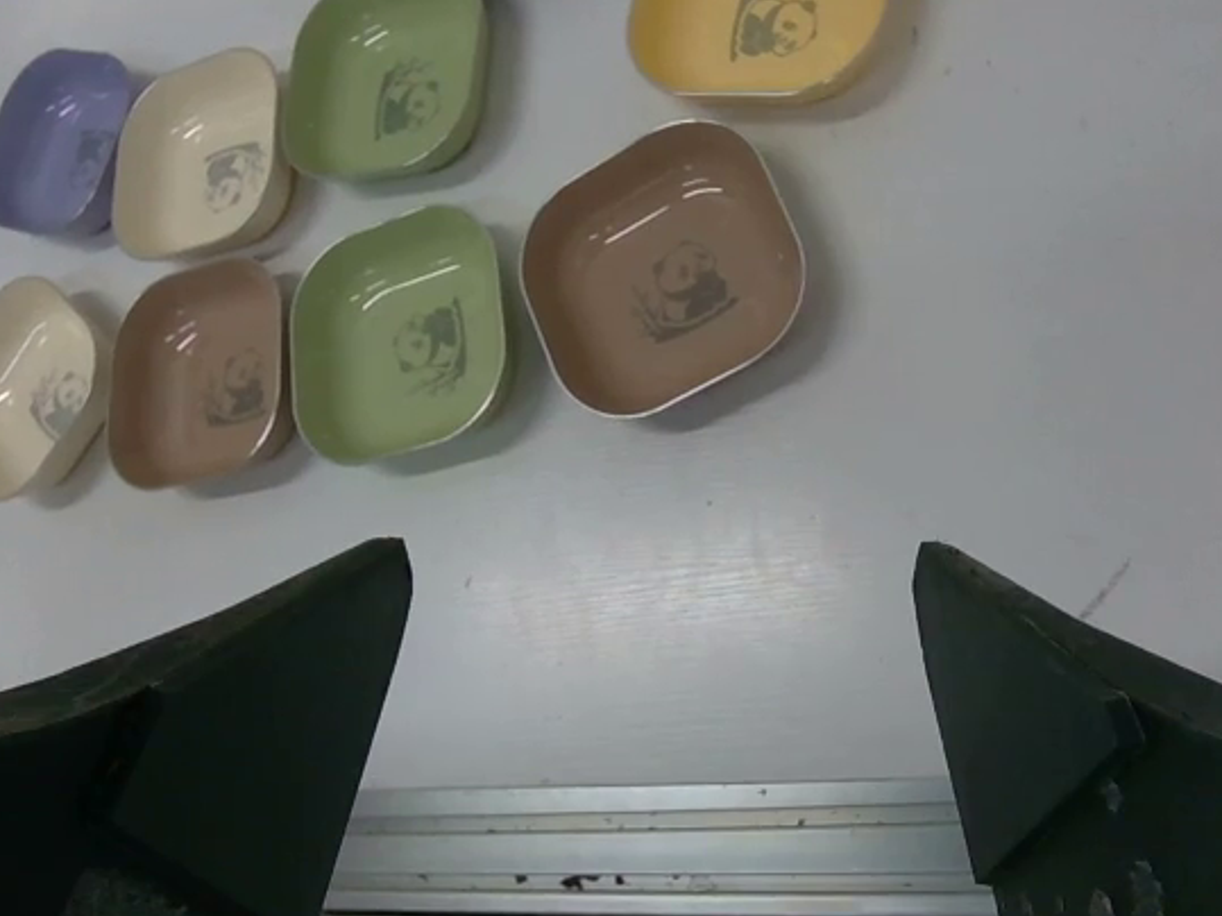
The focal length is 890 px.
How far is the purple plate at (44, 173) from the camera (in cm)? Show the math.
Real size ≈ 14.2 cm
Edge pixels: (35, 233), (71, 50)
Size in the image = √((71 - 35)² + (233 - 50)²) = 187 px
Distance = focal length · real size / size in the image = 890 · 14.2 / 187 = 67.6 cm
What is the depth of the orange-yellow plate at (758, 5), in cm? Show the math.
Real size ≈ 13.9 cm
Edge pixels: (633, 7), (885, 7)
Size in the image = 885 - 633 = 252 px
Distance = focal length · real size / size in the image = 890 · 13.9 / 252 = 49.1 cm
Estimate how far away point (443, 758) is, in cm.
47.7
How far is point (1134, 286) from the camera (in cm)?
40.2
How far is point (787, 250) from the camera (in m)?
0.462
